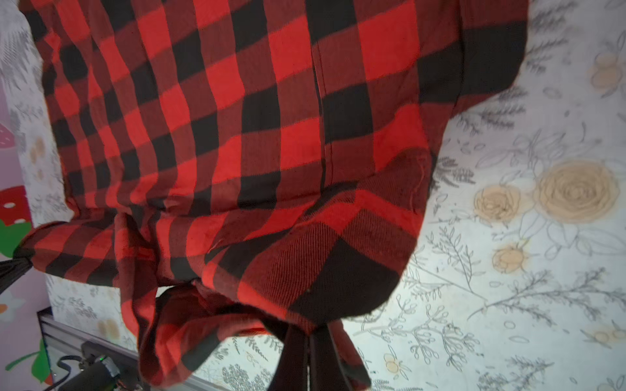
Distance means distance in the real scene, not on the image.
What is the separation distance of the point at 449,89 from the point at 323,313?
0.499ft

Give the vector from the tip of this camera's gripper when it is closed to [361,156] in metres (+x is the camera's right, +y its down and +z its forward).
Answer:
(0.045, -0.077, 0.089)

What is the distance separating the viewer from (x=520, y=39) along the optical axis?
0.134 metres

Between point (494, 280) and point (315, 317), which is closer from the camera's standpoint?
point (315, 317)

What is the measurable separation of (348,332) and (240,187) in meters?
0.175

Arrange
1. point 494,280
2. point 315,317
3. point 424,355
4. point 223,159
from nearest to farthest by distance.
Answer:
point 315,317
point 494,280
point 424,355
point 223,159

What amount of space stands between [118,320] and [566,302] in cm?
58.4

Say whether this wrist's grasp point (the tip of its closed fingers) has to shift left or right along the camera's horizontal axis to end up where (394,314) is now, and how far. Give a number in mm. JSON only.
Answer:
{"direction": "right", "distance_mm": 77}

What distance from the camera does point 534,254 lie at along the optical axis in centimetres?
15.4

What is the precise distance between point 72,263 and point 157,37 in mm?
289

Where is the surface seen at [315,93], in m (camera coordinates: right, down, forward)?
(0.005, -0.079, 0.191)

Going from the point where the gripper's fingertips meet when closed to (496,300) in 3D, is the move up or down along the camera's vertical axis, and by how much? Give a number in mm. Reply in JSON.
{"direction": "down", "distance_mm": 27}

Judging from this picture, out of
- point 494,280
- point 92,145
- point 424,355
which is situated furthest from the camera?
point 92,145

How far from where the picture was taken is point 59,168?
40.3cm

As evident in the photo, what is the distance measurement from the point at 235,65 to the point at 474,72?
0.200 m

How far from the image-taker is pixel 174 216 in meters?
0.268

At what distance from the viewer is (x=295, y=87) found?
19.8 centimetres

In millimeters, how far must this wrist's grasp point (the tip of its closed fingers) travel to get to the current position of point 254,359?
242

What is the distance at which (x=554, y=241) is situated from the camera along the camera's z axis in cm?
14.9

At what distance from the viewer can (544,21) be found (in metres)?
0.138

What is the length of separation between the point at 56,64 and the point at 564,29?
1.924 feet

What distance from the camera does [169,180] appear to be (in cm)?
28.3

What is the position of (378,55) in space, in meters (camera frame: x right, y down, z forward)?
(0.053, -0.097, 0.169)

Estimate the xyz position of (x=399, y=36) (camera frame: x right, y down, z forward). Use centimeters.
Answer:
(6.7, -10.5, 16.1)

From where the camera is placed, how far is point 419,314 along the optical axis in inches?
7.42

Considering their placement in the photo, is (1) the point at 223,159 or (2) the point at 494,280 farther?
(1) the point at 223,159

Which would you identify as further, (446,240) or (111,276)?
(111,276)
